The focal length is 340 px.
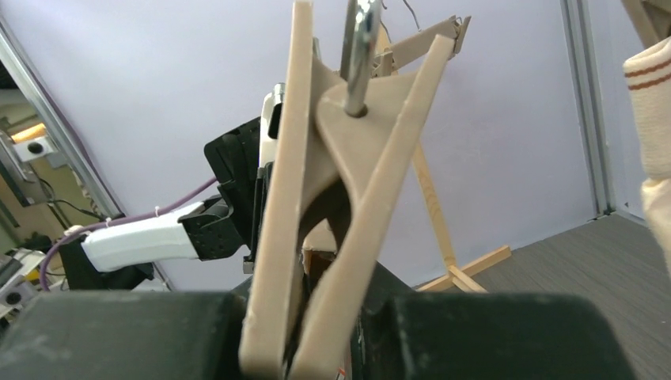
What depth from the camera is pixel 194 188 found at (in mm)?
747

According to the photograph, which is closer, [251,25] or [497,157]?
[251,25]

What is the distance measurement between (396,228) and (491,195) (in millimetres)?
228

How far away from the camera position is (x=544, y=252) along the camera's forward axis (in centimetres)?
70.2

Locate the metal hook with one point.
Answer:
(356,47)

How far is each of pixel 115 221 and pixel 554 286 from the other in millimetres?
714

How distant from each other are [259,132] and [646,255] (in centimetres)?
69.6

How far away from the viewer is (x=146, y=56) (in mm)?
664

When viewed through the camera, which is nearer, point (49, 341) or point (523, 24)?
point (49, 341)

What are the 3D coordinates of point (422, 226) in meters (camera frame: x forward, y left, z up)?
(0.794, -0.213, -0.074)

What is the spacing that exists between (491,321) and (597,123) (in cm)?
88.0

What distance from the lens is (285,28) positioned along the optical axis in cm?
65.5

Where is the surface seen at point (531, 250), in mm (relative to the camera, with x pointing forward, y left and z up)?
(721, -425, -120)

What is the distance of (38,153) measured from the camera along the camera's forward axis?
684 mm

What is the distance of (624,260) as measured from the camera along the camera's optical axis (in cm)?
60.3

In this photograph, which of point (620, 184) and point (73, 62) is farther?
point (620, 184)

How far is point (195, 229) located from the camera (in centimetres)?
37.9

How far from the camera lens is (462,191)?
0.768 meters
